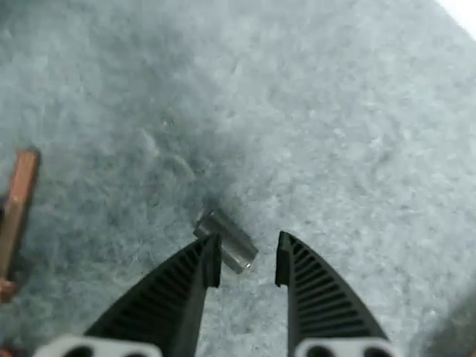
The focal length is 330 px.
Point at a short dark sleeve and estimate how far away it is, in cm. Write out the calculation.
Position in the image: (227, 239)
Endpoints: (199, 214), (251, 262)
Apparent size = sqrt((251 - 199)**2 + (262 - 214)**2) = 71 px
Physical size ~ 4.0 cm
Depth = focal length * physical size / apparent size = 330 * 4.0 / 71 = 18.6 cm
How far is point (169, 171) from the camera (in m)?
0.192
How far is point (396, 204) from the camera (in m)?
0.228
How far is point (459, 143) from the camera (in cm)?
26.4
